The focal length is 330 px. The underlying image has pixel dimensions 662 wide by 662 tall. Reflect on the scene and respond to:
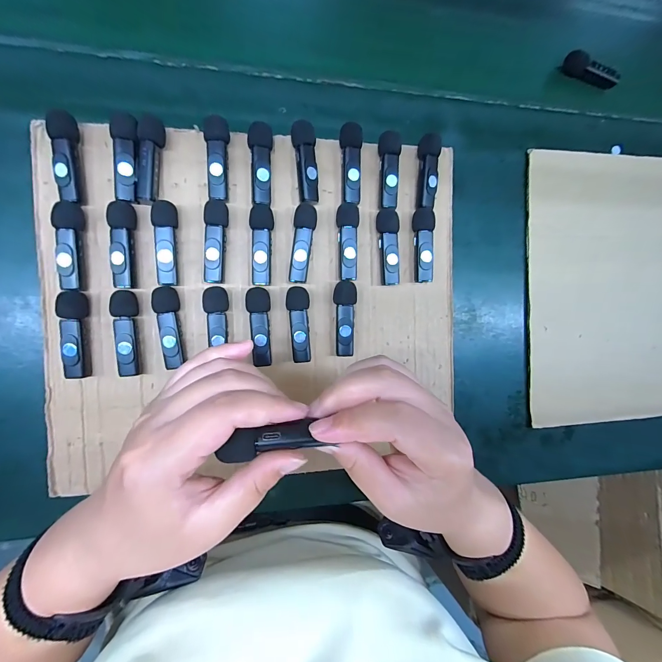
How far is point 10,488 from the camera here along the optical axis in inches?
10.60

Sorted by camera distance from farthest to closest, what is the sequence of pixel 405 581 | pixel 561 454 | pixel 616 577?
pixel 616 577 → pixel 561 454 → pixel 405 581

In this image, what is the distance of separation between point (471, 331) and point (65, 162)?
0.380 metres

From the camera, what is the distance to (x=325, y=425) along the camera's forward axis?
6.46 inches

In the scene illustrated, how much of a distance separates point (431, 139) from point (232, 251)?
0.199 meters

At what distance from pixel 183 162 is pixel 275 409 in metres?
0.225

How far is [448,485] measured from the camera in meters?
0.168

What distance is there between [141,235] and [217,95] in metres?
0.151

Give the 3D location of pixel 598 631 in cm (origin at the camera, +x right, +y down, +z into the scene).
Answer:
(21.5, 24.1, 26.8)

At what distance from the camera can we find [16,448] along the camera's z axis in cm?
27.3

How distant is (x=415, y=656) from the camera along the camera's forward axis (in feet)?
0.622

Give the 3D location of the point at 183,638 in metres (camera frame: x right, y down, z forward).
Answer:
(-0.086, 0.179, 0.190)

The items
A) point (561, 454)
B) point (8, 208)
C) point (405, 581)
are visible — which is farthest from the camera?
point (561, 454)

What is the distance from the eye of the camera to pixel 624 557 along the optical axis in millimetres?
593

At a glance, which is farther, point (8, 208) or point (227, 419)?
point (8, 208)

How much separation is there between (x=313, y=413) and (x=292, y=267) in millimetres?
141

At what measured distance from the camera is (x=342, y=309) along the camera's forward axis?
0.285 m

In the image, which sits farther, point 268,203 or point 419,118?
point 419,118

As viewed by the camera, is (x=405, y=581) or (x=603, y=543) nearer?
(x=405, y=581)

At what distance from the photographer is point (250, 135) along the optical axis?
26.4cm

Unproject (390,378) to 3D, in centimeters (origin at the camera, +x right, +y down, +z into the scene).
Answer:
(3.2, 2.5, 17.5)

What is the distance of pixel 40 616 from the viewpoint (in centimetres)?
17.9

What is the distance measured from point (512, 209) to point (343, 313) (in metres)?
0.222
